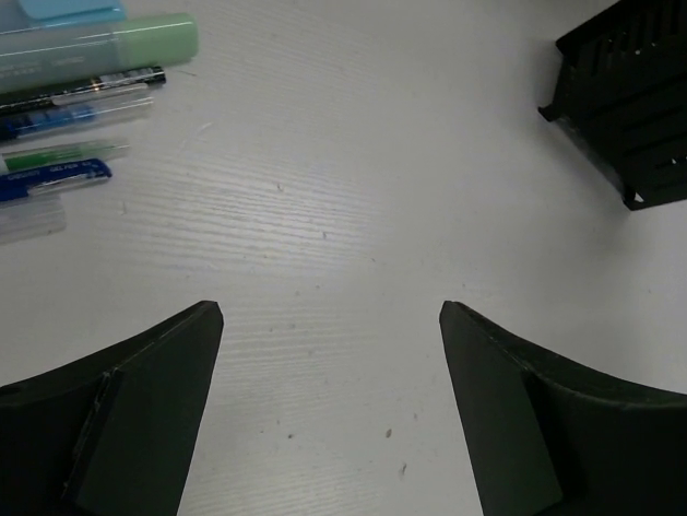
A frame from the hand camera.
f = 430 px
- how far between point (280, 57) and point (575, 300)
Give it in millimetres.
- About 344 millimetres.
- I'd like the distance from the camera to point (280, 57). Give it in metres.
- Looks like 0.28 metres.
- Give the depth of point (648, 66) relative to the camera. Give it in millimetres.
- Roughly 347 millimetres.
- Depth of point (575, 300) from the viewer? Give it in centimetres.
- Its depth is about 41 centimetres.
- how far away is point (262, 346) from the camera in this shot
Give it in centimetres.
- I'd say 24 centimetres.
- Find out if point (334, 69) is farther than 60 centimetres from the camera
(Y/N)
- N
